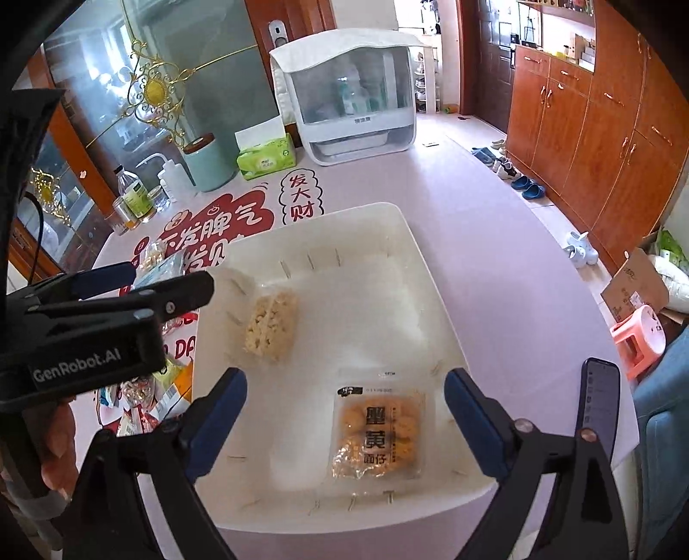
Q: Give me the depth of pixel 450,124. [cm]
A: 216.5 cm
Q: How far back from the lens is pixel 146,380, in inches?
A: 11.6 in
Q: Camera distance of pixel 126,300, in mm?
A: 76 mm
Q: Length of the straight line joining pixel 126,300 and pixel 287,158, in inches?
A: 22.1 in
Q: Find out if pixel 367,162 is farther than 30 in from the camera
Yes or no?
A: no
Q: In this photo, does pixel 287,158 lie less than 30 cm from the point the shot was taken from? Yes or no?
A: no
